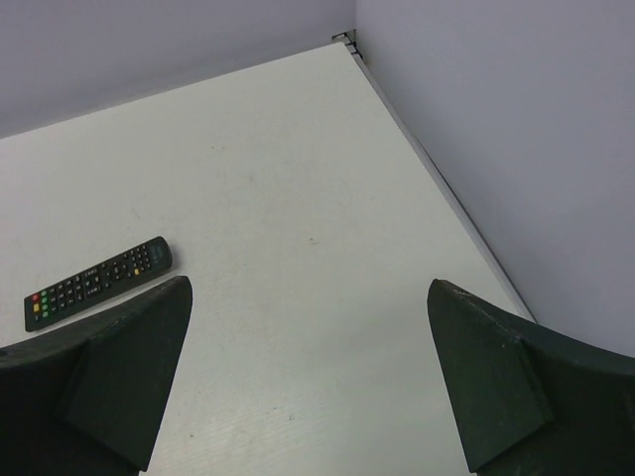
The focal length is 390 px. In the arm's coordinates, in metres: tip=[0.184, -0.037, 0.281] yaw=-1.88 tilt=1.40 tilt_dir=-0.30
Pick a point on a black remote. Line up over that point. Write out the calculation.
Black remote: at (146, 262)
Where the gripper would land: (337, 398)
Gap right in the image: about -0.223 m
Gap up in the image: about 0.151 m
Image right, in the arm's axes = (cos(yaw), sin(yaw)) = (cos(-1.88), sin(-1.88)) = (-0.304, -0.953)
Image up, in the arm's axes = (-sin(yaw), cos(yaw)) = (0.953, -0.304)
Move = gap right * image right + gap up * image up = -0.223 * (-0.304, -0.953) + 0.151 * (0.953, -0.304) = (0.212, 0.167) m
New position = tip + move = (0.184, -0.037) + (0.212, 0.167) = (0.396, 0.130) m
Length of the move = sqrt(0.212^2 + 0.167^2) = 0.270 m
Already lined up (within 0.02 m)? 0.270 >= 0.02, so no
